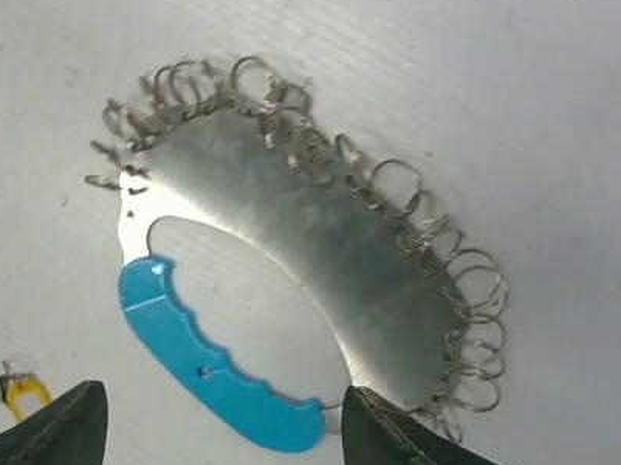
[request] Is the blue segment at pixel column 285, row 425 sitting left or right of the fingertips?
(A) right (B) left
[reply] A
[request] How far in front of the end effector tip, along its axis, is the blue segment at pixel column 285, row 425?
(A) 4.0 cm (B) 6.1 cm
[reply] B
